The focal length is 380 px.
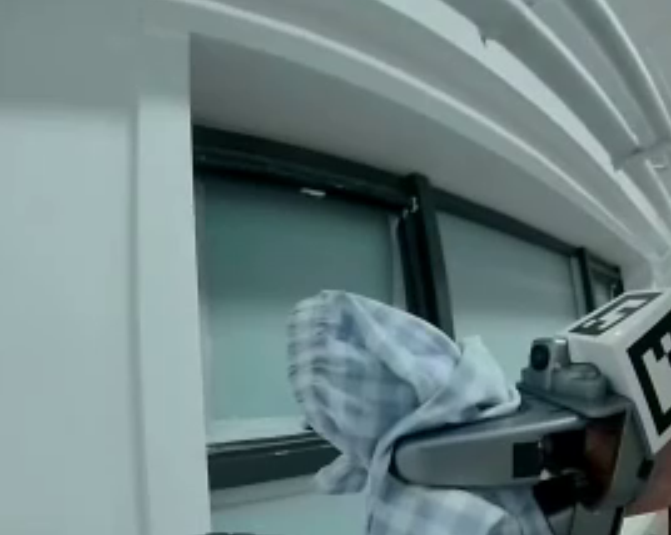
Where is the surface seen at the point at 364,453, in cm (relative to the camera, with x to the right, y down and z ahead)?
(1.9, 10.0, 19.3)

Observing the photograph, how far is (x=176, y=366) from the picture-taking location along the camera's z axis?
487 millimetres

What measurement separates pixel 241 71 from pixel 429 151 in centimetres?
69.0

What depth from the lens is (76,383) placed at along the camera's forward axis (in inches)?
16.21

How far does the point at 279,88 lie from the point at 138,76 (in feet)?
1.277

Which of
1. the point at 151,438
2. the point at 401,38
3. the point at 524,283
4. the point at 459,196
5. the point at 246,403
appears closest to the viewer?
the point at 151,438

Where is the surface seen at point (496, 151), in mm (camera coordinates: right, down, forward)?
(561, -407, 1347)

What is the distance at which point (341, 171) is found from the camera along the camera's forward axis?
1.263m

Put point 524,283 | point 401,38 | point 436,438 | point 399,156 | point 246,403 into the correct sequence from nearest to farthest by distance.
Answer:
point 436,438 < point 246,403 < point 401,38 < point 399,156 < point 524,283

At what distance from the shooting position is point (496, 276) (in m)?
1.768

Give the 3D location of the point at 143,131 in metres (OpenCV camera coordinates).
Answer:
(-0.307, -0.245, 0.585)

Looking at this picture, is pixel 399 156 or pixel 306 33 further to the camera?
pixel 399 156

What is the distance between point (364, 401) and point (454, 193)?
156.8 cm

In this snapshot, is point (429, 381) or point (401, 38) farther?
point (401, 38)

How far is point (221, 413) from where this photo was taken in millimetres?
832

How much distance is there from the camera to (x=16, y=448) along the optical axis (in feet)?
1.089

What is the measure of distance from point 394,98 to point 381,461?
104.0cm

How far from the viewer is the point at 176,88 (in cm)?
65.2

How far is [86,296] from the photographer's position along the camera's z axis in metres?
0.460

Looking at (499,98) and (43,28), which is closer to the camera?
(43,28)

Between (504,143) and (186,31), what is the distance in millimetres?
1142

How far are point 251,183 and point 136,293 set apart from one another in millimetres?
641

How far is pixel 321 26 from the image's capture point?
101.3cm
